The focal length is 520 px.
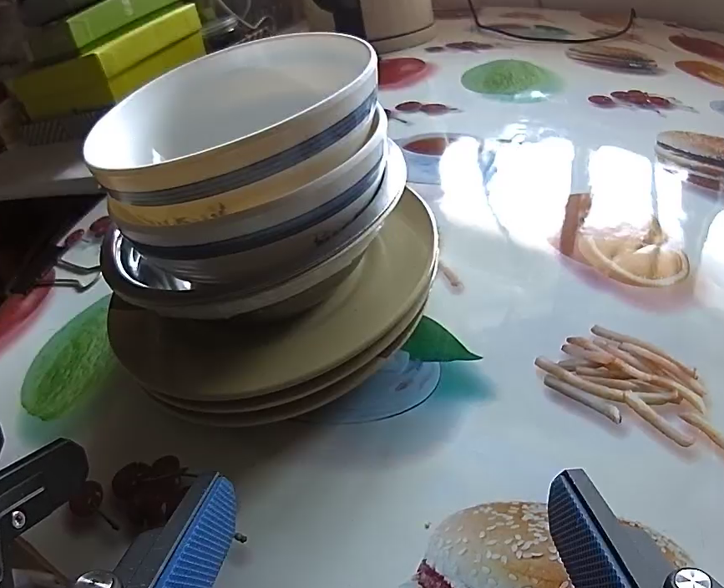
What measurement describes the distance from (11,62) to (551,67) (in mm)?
800

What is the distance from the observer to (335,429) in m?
0.184

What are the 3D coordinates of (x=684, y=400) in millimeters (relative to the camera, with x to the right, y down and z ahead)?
(120, 37, 161)

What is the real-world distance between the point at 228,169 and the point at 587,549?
129 millimetres

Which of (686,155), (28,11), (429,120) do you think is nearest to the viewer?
(686,155)

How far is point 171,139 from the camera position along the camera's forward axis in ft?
0.656

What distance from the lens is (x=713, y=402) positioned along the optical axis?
15.7 cm

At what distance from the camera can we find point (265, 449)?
183 mm

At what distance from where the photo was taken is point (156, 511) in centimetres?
17.1

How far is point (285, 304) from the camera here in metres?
0.181

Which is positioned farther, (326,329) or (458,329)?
(458,329)

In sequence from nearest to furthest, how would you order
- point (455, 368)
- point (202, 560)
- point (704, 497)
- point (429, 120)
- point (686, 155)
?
1. point (202, 560)
2. point (704, 497)
3. point (455, 368)
4. point (686, 155)
5. point (429, 120)

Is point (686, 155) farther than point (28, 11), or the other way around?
point (28, 11)

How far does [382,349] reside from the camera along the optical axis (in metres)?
0.181

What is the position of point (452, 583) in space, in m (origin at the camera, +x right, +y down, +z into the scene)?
(0.026, 0.085, 0.133)

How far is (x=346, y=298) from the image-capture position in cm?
19.4

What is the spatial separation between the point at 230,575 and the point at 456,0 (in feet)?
2.443

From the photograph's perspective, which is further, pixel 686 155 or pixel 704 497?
pixel 686 155

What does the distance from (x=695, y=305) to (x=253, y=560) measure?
206mm

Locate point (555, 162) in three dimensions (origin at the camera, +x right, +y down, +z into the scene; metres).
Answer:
(0.116, -0.082, 0.290)

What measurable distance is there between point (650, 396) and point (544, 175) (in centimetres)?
15.7

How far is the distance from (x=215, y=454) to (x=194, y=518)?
3.83 inches

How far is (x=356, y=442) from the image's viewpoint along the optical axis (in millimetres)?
179
